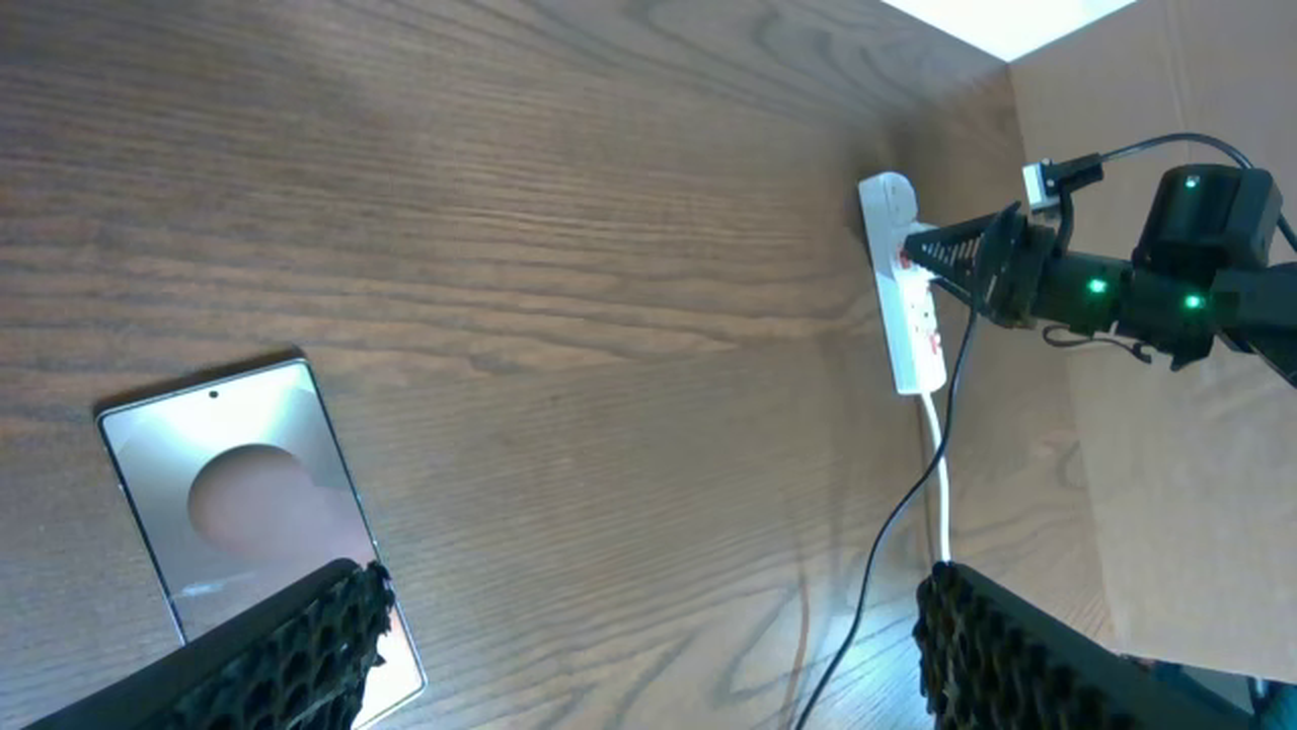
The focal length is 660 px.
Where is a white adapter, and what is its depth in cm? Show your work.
Location: (888, 203)
Endpoints: (887, 172), (929, 391)
Size in pixels = √((929 - 887)² + (391 - 172)²) = 223 px
Real size ≈ 20.4 cm
Depth = focal length · real size / size in pixels = 660 · 20.4 / 223 = 60.4 cm
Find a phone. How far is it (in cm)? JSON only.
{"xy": [223, 447], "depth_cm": 26.8}
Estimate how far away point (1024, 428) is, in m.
0.79
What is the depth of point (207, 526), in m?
0.26
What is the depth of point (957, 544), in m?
0.65
